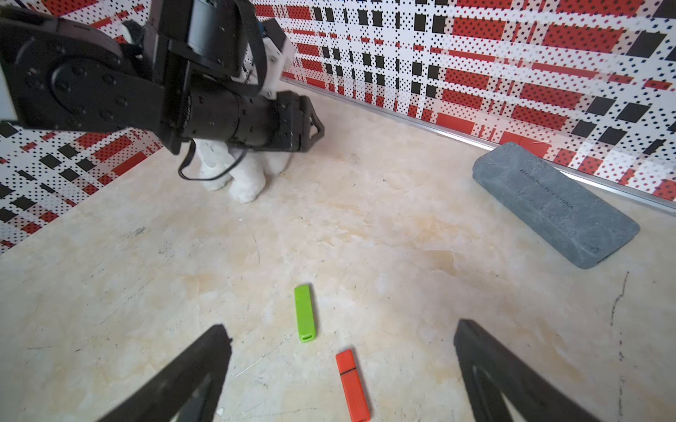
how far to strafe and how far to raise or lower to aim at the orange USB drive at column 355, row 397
About 0.013 meters right and 0.157 meters down.
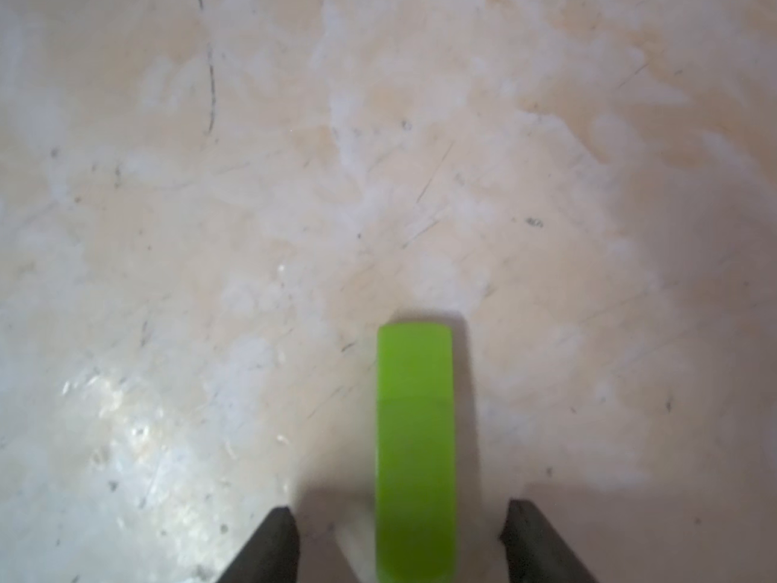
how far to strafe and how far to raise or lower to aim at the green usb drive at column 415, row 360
About 0.004 meters right and 0.035 meters up.
